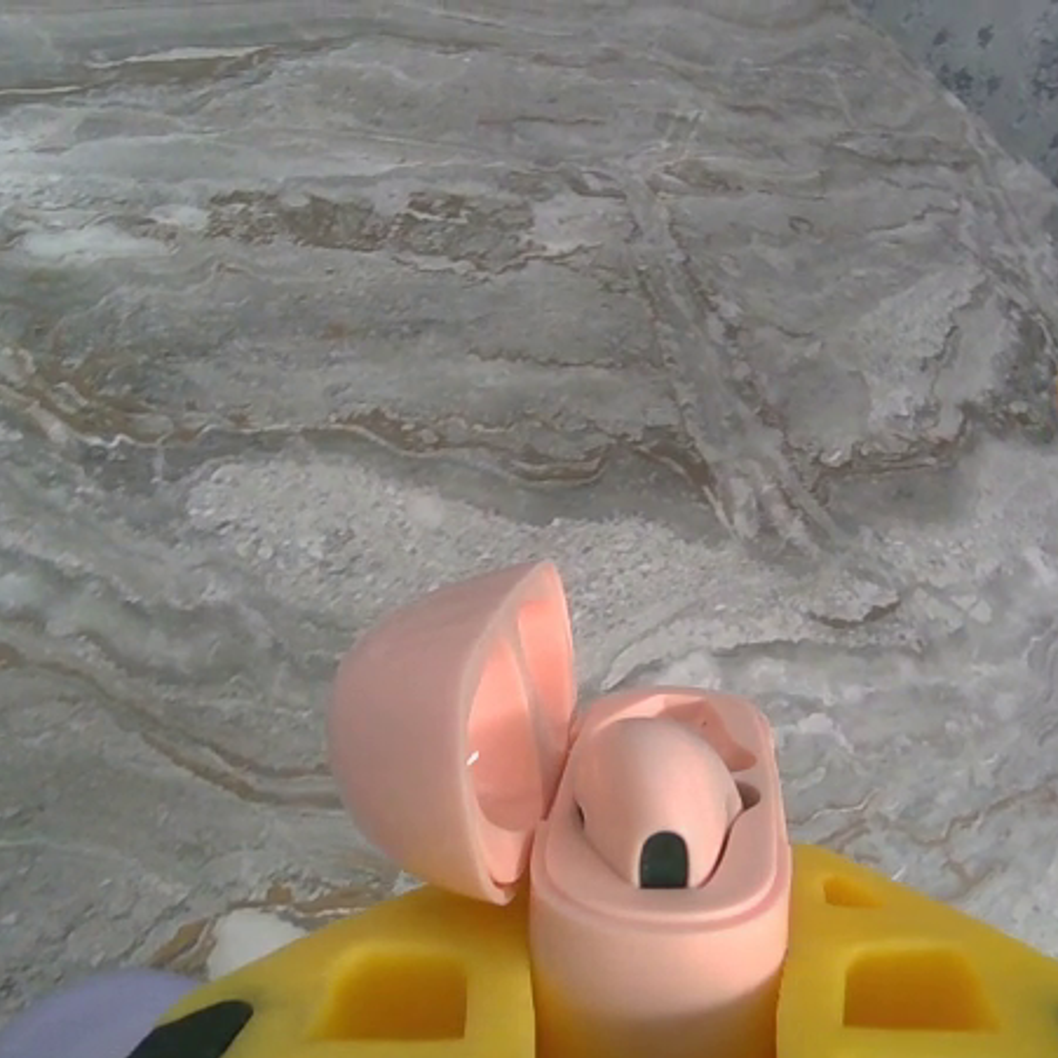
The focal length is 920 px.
1. If a person looks straight into the lens, is the seated earbud at [658, 796] on their left side relative to the lid at [453, 697]?
Yes
2. Would light from a torch held at the seated earbud at [658, 796] have to travel right or left across the picture to reach the lid at [453, 697]?
Left
